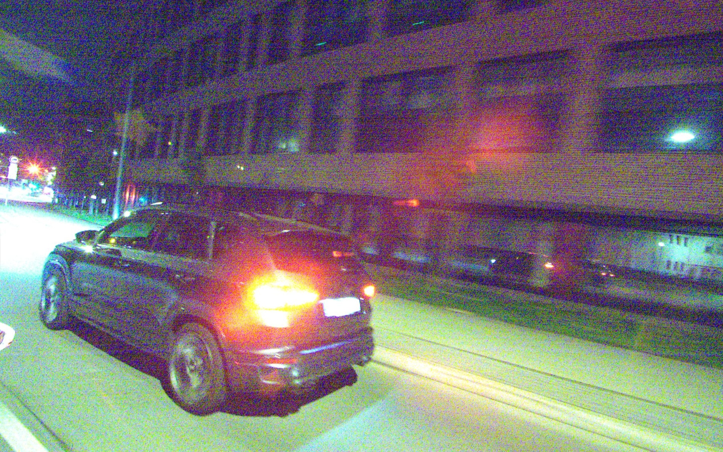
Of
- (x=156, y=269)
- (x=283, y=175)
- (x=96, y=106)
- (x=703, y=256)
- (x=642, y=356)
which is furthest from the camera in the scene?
(x=96, y=106)

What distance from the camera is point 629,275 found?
16008mm

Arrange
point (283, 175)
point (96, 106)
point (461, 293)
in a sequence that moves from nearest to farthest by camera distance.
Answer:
point (461, 293), point (283, 175), point (96, 106)

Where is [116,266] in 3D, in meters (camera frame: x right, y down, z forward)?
(-2.42, 0.29, 3.64)

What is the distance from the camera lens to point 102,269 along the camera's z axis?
3.70 meters

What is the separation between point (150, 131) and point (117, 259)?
93.8ft

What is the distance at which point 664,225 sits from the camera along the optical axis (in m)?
10.6

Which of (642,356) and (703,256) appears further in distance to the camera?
(703,256)

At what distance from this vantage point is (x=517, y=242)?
14176 millimetres

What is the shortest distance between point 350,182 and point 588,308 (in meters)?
8.93

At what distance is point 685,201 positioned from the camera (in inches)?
355

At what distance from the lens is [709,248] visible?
11.4 meters

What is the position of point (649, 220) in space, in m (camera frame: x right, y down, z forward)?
(8.34, -0.42, 10.81)

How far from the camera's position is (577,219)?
38.7 feet

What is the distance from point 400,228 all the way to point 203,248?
13700 millimetres

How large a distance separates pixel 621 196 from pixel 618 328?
3611 millimetres

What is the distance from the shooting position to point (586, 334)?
23.4 feet

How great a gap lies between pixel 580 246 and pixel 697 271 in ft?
11.8

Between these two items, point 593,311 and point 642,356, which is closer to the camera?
point 642,356

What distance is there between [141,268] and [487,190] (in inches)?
399

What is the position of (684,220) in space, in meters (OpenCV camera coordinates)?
(8.96, -0.43, 10.37)

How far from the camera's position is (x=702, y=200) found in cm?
888

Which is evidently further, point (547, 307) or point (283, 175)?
point (283, 175)
